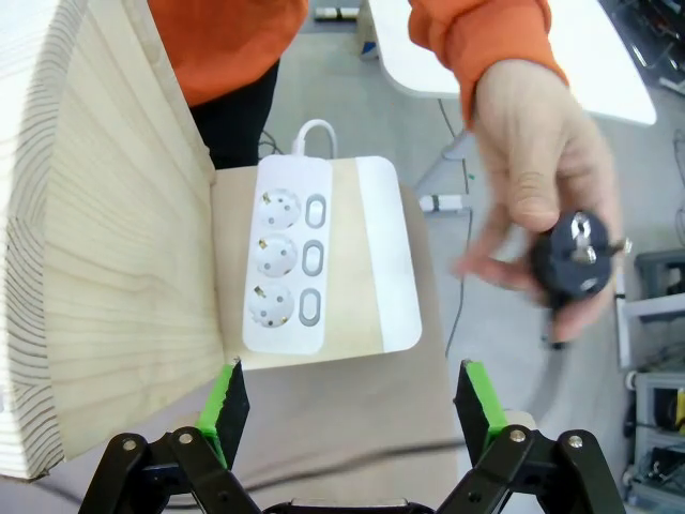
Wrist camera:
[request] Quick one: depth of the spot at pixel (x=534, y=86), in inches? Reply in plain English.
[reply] 6.6 inches or so.
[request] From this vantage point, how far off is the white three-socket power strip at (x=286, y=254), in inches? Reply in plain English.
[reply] It's roughly 12.8 inches from the lens.
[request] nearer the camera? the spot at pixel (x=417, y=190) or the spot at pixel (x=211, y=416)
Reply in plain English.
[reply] The spot at pixel (x=211, y=416) is in front.
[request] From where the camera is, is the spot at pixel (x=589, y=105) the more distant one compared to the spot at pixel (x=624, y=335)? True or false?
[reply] false
